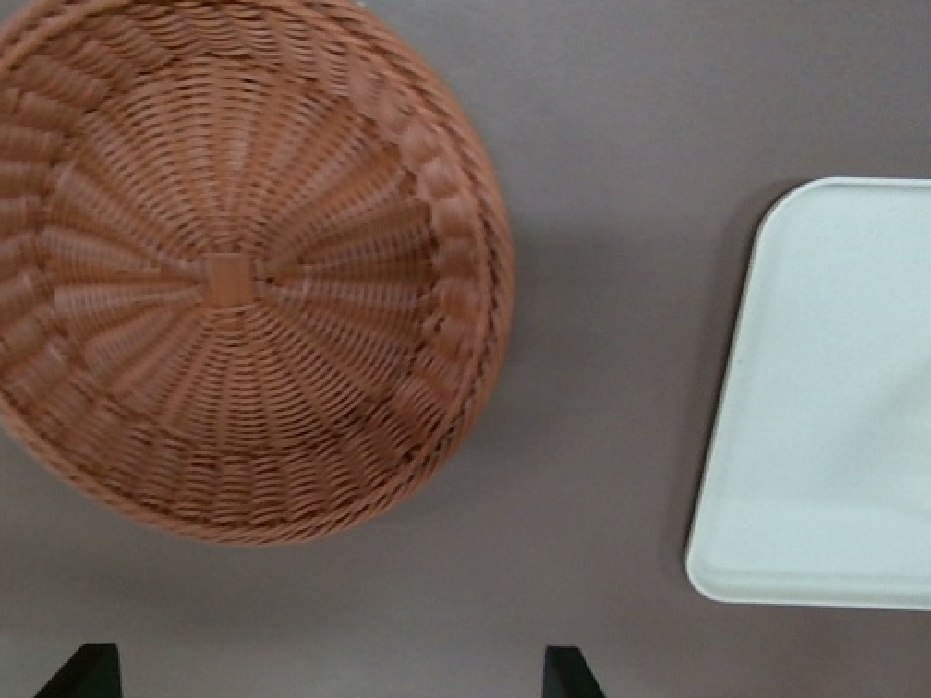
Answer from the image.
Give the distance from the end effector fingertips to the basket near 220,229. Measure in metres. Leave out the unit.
0.285
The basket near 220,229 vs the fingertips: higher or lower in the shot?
higher
